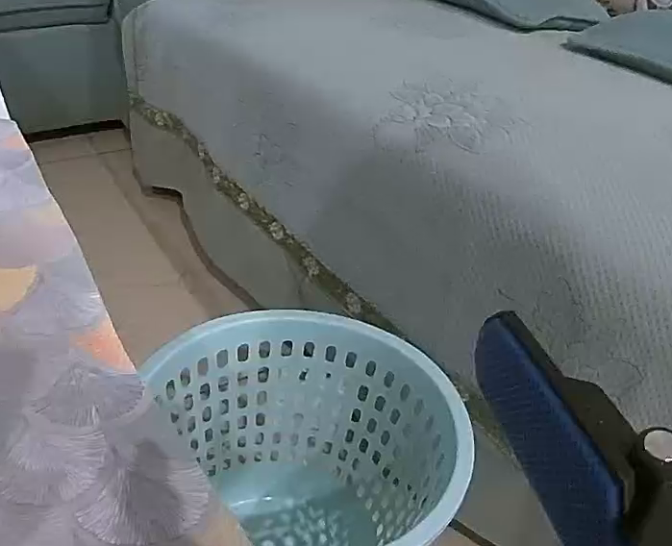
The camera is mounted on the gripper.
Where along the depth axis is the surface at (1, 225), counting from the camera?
approximately 34.6 cm

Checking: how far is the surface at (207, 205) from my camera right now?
approximately 91.0 cm

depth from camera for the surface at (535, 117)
approximately 52.9 cm

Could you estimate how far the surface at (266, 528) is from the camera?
approximately 59.5 cm

